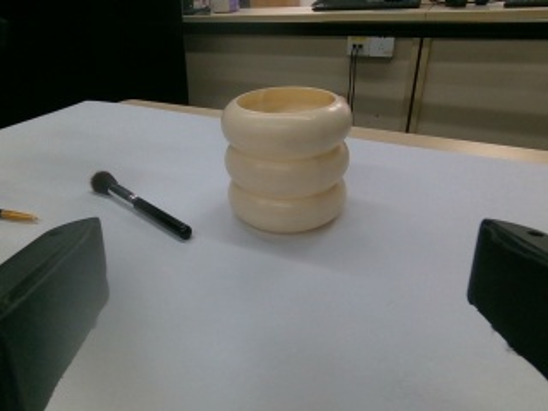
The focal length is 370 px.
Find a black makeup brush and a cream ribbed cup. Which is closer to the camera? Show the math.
Black makeup brush: pixel (141, 206), depth ~ 33.5 cm
Cream ribbed cup: pixel (286, 158), depth ~ 26.8 cm
Comparison: 26.8 < 33.5
Closer: cream ribbed cup
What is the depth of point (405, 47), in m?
1.376
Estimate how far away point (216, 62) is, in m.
1.759
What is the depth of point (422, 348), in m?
0.204
